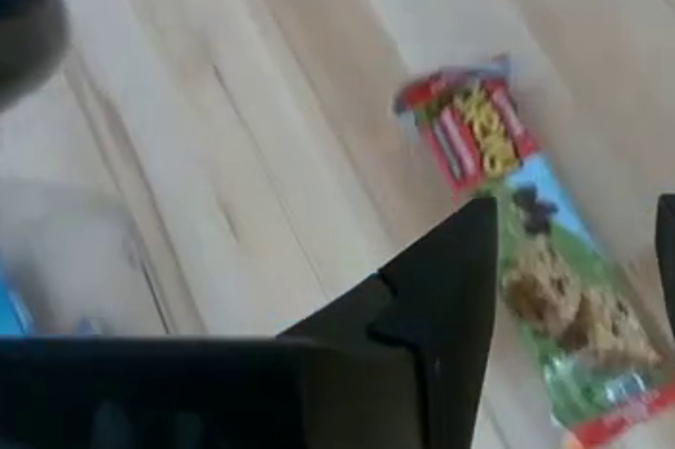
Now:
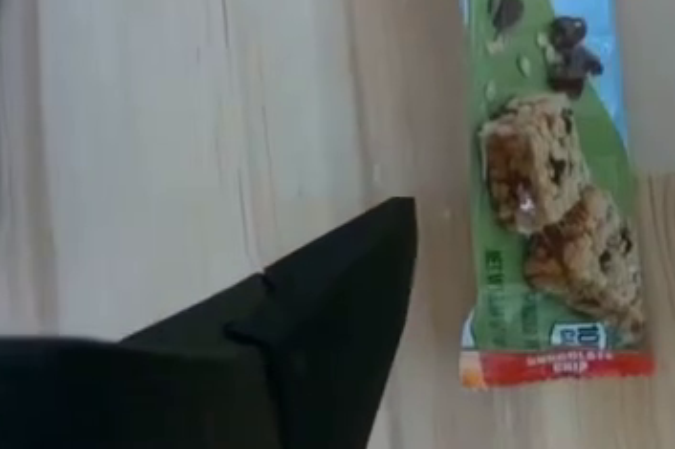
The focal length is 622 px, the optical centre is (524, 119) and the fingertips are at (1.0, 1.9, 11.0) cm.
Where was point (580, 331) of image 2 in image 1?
[624, 384]
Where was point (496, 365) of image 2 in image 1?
[585, 433]
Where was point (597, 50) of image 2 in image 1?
[549, 197]
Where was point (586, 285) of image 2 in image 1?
[611, 351]
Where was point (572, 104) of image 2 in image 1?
[549, 238]
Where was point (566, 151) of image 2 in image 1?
[559, 271]
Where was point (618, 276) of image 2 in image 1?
[628, 335]
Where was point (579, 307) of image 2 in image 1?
[614, 369]
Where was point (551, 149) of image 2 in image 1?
[550, 275]
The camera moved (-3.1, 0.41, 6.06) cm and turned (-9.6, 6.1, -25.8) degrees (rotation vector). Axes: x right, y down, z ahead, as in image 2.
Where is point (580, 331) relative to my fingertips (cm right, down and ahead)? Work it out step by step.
Same point in image 1: (624, 384)
Lens distortion: small
With the camera's turn undone = (624, 384) rotated by (9.6, -6.1, 25.8) degrees = (460, 272)
Disparity in x = 460 − 580 = -120 px
Pixels from centre = 460 − 524 = -64 px
Depth = (focal length × move right − pixels from centre × move ahead) ÷ disparity = (622 × (-3.1) − (-64) × 6.06) ÷ (-120) = (-1928.2 − (-387.84)) ÷ (-120) = -1540.36 ÷ (-120) = 12.8 cm
Right of the camera = (x − centre x) × depth ÷ focal length = (580 − 524) × 12.8 ÷ 622 = 1.2 cm
Down from the camera = (y − centre y) × depth ÷ focal length = (331 − 119) × 12.8 ÷ 622 = 4.4 cm
Offset = (right, down, depth) − fingertips = (1.2, 4.4, 12.8) − (1.0, 1.9, 11.0) = (0.2, 2.5, 1.8) cm
Is that point where the fingertips would close? no
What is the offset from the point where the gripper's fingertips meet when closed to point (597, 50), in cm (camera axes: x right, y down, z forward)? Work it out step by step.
Same point in image 1: (549, 197)
Lens distortion: small
With the camera's turn undone = (549, 197) rotated by (9.6, -6.1, 25.8) degrees = (472, 84)
Disparity in x = 472 − 597 = -125 px
Pixels from centre = 472 − 524 = -52 px
Depth = (focal length × move right − pixels from centre × move ahead) ÷ disparity = (622 × (-3.1) − (-52) × 6.06) ÷ (-125) = (-1928.2 − (-315.12)) ÷ (-125) = -1613.08 ÷ (-125) = 12.9 cm
Right of the camera = (x − centre x) × depth ÷ focal length = (597 − 524) × 12.9 ÷ 622 = 1.5 cm
Down from the camera = (y − centre y) × depth ÷ focal length = (50 − 119) × 12.9 ÷ 622 = -1.4 cm
Offset = (right, down, depth) − fingertips = (1.5, -1.4, 12.9) − (1.0, 1.9, 11.0) = (0.5, -3.3, 1.9) cm
Is that point where the fingertips would close? no
